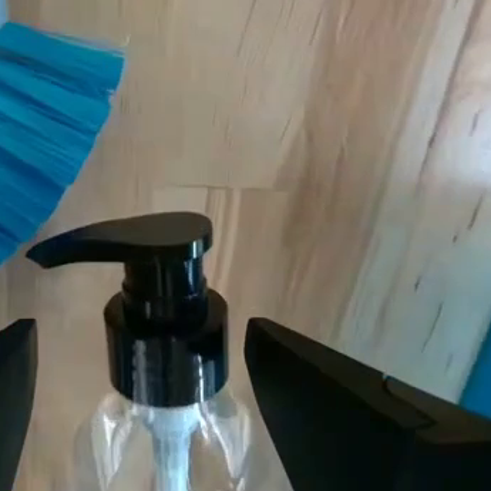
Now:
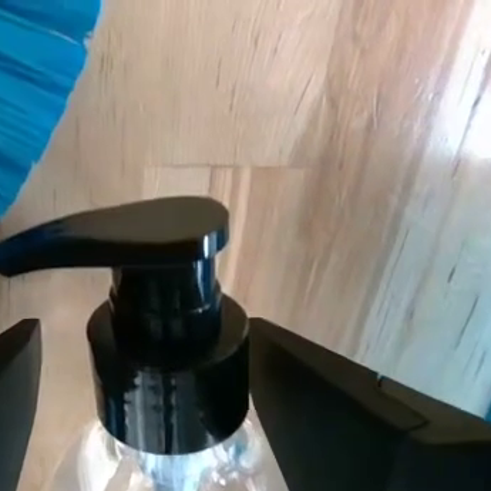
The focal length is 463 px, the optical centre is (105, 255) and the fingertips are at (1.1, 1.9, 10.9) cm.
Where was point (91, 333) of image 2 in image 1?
[107, 316]
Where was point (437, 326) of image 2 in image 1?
[406, 328]
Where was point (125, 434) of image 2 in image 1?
[132, 392]
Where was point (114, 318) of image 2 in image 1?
[125, 303]
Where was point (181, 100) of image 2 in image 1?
[184, 135]
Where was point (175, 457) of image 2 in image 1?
[172, 410]
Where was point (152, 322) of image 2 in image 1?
[154, 306]
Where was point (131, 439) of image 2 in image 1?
[136, 395]
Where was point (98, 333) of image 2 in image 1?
[113, 316]
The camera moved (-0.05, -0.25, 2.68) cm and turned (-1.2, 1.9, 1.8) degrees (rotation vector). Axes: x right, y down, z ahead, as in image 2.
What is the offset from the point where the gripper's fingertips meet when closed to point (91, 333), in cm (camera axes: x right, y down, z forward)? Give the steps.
In image 1: (107, 316)
Lens distortion: small
Without the rotation = (107, 316) rotated by (1.2, -1.9, -1.8) degrees = (93, 306)
Shift in y = 306 - 333 = -27 px
Pixels from centre = 306 - 255 = 51 px
Depth = (focal length × move down - pixels from centre × move ahead) / shift = (463 × (-0.25) - 51 × 2.68) / (-27) = (-115.75 - 136.68) / (-27) = -252.43 / (-27) = 9.3 cm
Right of the camera = (x - centre x) × depth / focal length = (91 - 105) × 9.3 / 463 = -0.3 cm
Down from the camera = (y - centre y) × depth / focal length = (333 - 255) × 9.3 / 463 = 1.6 cm
Offset = (right, down, depth) - fingertips = (-0.3, 1.6, 9.3) - (1.1, 1.9, 10.9) = (-1.4, -0.3, -1.6) cm
If I closed now, would that point be between the fingertips? yes
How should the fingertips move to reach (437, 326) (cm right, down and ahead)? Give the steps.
In image 1: (406, 328)
Lens distortion: small
Without the rotation = (406, 328) rotated by (1.2, -1.9, -1.8) degrees = (386, 308)
Shift in x = 386 - 437 = -51 px
Pixels from centre = 386 - 105 = 281 px
Depth = (focal length × move right - pixels from centre × move ahead) / shift = (463 × (-0.05) - 281 × 2.68) / (-51) = (-23.15 - 753.08) / (-51) = -776.23 / (-51) = 15.2 cm
Right of the camera = (x - centre x) × depth / focal length = (437 - 105) × 15.2 / 463 = 10.9 cm
Down from the camera = (y - centre y) × depth / focal length = (326 - 255) × 15.2 / 463 = 2.3 cm
Offset = (right, down, depth) - fingertips = (10.9, 2.3, 15.2) - (1.1, 1.9, 10.9) = (9.8, 0.4, 4.3) cm
If I closed now, would that point be between the fingertips? no
